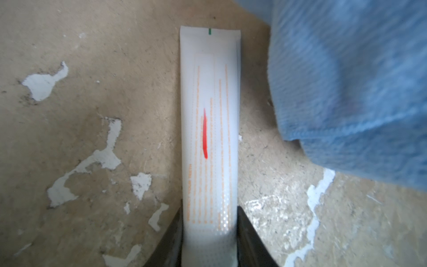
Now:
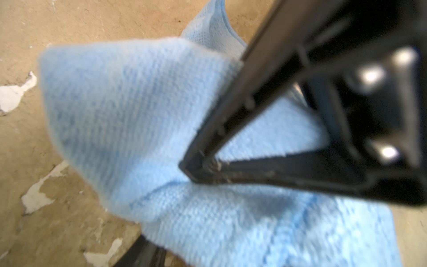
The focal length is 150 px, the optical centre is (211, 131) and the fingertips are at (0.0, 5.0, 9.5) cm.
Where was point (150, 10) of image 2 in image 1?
[184, 4]
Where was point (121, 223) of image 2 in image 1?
[141, 229]
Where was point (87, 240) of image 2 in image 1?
[107, 242]
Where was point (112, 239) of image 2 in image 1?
[131, 245]
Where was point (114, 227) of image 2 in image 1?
[134, 232]
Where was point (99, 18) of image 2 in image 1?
[132, 9]
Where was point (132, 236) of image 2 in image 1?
[152, 244]
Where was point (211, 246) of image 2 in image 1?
out of view
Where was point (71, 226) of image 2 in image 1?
[92, 226]
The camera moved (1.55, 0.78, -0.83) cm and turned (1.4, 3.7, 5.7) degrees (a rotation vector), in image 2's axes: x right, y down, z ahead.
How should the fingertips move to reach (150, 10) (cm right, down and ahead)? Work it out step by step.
Match in image 1: (184, 4)
Lens distortion: small, but non-square pixels can throw off triangulation
Estimated depth ≈ 14.1 cm
Right of the camera ≈ -5.8 cm
Down from the camera ≈ -10.7 cm
Offset = (right, down, depth) - fingertips = (-5.8, -10.7, 14.1) - (0.0, 5.0, 9.5) = (-5.8, -15.7, 4.6) cm
Would closing now pinch that exact spot? no
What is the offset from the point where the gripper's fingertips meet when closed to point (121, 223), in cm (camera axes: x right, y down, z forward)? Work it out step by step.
Match in image 1: (141, 229)
Lens distortion: small
With the camera's turn undone = (141, 229) rotated by (-1.4, -3.7, -5.7) degrees = (138, 245)
Parallax in y = 245 - 223 = 22 px
Pixels from centre = 245 - 131 = 114 px
Depth = (focal length · move down - pixels from centre · move ahead) / parallax = (150 · 0.78 - 114 · (-0.83)) / 22 = (117 - (-94.62)) / 22 = 211.62 / 22 = 9.6 cm
Right of the camera ≈ -5.9 cm
Down from the camera ≈ 5.6 cm
Offset = (right, down, depth) - fingertips = (-5.9, 5.6, 9.6) - (0.0, 5.0, 9.5) = (-5.9, 0.6, 0.1) cm
Would closing now pinch that exact spot? no
